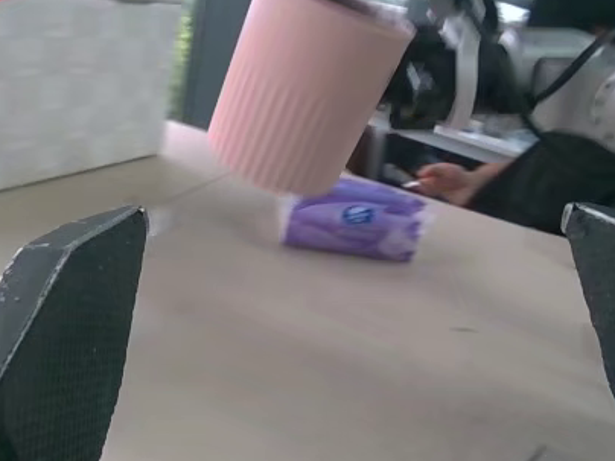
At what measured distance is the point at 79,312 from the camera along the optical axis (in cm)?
7.2

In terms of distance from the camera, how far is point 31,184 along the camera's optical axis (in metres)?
0.442

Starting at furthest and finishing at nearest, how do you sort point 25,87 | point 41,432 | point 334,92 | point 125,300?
1. point 25,87
2. point 334,92
3. point 125,300
4. point 41,432

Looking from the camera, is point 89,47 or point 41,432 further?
point 89,47

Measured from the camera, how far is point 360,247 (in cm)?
45.3

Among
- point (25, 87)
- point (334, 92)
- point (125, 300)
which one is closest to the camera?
point (125, 300)

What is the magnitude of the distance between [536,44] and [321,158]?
154 mm

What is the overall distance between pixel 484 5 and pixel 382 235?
0.180 metres

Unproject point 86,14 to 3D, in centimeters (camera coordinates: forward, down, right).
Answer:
(42.0, -15.5, -15.9)

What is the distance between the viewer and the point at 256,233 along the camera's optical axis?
1.505 ft

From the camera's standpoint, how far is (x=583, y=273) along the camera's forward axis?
0.312 feet

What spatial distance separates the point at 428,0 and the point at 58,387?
32.4cm

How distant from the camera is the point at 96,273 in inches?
3.06

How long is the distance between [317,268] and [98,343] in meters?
0.351

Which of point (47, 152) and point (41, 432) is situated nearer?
point (41, 432)

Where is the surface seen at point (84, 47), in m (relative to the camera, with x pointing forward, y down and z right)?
(0.431, -0.134, -0.163)

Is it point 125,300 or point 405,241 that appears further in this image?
point 405,241

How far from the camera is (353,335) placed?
35.5 centimetres

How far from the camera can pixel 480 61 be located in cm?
33.8

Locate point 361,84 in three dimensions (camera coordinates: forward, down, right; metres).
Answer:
(0.301, -0.074, 0.028)

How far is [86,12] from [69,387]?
1.351 feet

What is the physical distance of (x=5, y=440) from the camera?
59 millimetres

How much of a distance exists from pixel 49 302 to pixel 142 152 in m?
0.502
